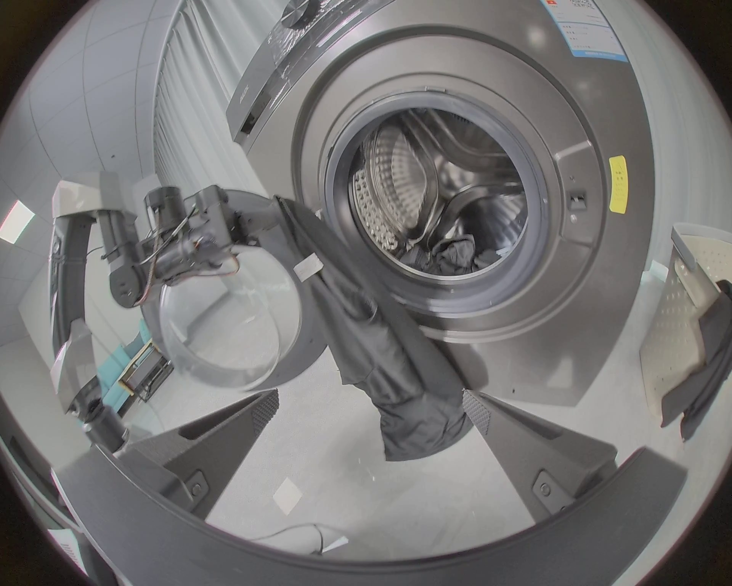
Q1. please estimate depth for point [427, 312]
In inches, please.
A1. roughly 13.9 inches

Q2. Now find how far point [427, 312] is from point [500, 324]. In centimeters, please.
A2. roughly 12.7 centimeters

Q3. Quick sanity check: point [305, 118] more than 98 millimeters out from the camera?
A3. yep

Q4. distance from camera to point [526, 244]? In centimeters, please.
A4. roughly 18.5 centimeters

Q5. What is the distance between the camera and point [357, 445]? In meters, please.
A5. roughly 0.421 meters

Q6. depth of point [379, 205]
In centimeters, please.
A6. roughly 56.1 centimeters

